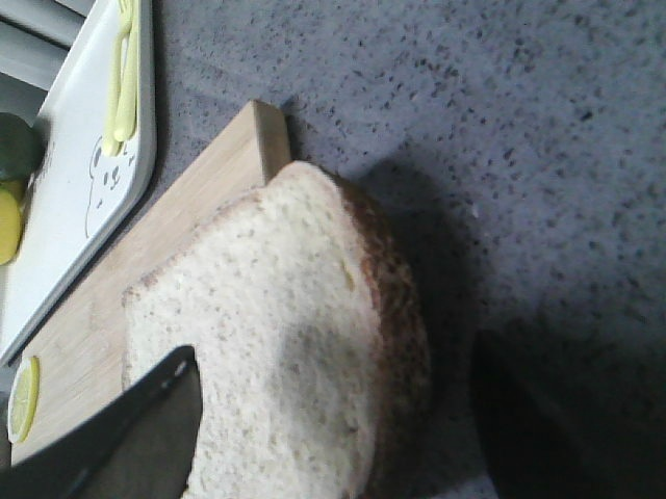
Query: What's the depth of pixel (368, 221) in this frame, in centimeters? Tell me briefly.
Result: Somewhere near 13.0cm.
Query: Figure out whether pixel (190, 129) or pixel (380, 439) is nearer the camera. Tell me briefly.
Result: Going with pixel (380, 439).
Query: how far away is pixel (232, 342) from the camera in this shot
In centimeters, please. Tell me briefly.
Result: Roughly 15.4cm.
